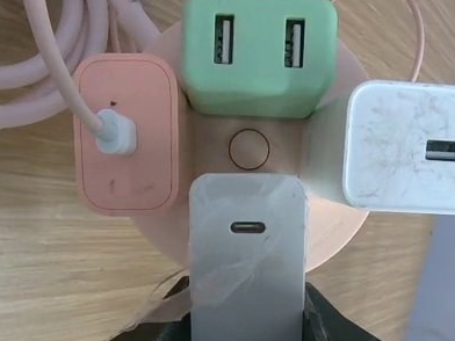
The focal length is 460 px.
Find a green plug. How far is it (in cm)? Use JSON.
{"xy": [259, 50], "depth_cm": 10.8}
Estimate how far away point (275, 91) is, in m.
0.111
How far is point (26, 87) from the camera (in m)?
0.172
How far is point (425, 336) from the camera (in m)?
0.733
